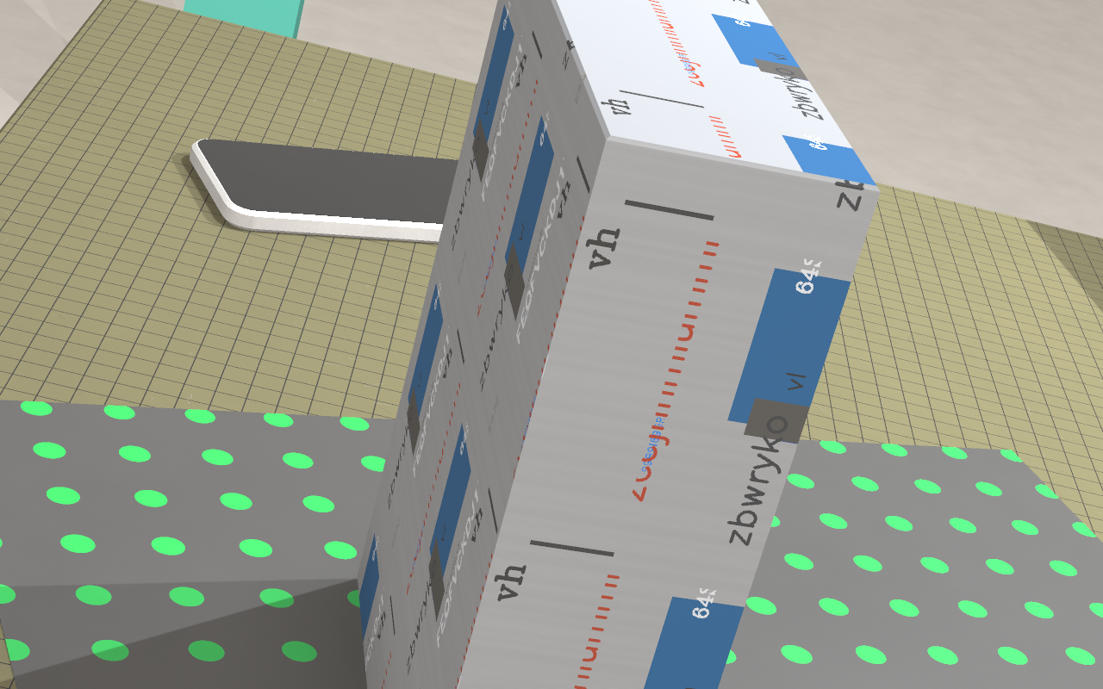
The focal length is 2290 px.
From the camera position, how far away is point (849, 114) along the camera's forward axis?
10.798ft

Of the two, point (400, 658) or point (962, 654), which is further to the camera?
point (962, 654)

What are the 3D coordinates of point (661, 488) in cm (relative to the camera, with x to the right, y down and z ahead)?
(2.3, 3.0, 47.1)

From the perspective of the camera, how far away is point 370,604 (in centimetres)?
61.8

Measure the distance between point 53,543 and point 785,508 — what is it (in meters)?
0.248

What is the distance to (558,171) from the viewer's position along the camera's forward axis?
1.551ft

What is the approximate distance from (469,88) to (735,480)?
2.009ft

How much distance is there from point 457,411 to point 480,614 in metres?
0.074

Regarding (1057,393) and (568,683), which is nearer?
(568,683)

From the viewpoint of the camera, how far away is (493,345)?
1.675ft

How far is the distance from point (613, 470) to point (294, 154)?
469mm

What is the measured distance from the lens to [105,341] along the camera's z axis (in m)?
0.745

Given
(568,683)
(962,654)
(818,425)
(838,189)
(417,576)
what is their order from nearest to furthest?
(838,189) < (568,683) < (417,576) < (962,654) < (818,425)

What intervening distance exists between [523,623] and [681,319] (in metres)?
0.076

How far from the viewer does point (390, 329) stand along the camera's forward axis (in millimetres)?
806

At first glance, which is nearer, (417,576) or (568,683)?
(568,683)

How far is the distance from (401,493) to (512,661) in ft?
0.399

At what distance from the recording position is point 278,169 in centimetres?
89.3

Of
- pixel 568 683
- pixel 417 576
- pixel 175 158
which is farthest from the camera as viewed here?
pixel 175 158

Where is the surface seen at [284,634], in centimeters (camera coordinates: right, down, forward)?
(-7.2, 7.8, 61.6)

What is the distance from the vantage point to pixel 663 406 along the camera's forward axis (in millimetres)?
463

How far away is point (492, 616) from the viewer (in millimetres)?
480

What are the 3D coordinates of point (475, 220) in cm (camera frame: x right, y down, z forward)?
(-1.9, -3.0, 55.9)
